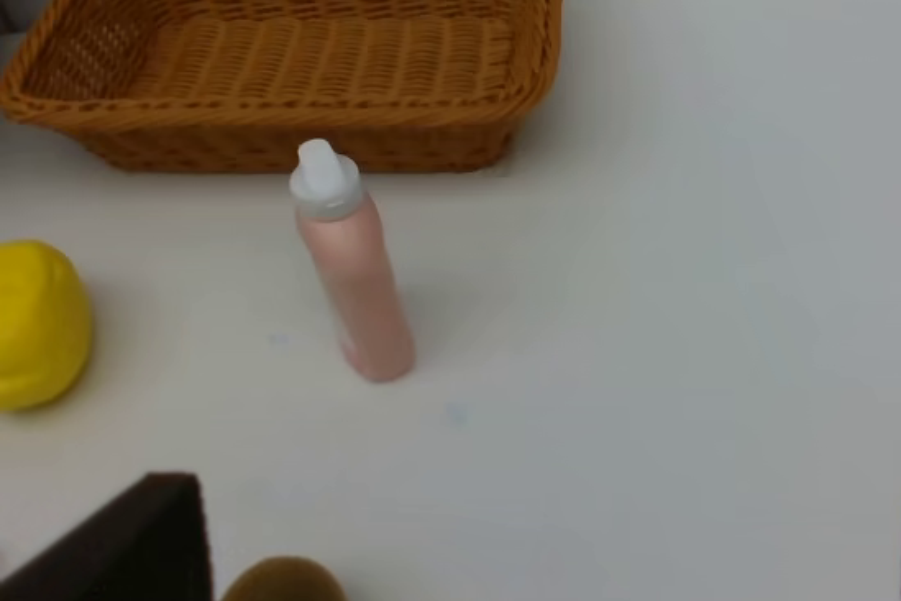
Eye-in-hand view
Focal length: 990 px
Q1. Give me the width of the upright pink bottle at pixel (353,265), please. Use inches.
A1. 1.2 in

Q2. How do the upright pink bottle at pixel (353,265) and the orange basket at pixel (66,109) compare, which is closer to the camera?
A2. The upright pink bottle

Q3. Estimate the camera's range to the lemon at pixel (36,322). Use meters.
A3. 0.436 m

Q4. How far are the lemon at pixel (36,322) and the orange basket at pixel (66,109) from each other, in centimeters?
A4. 14.3 cm

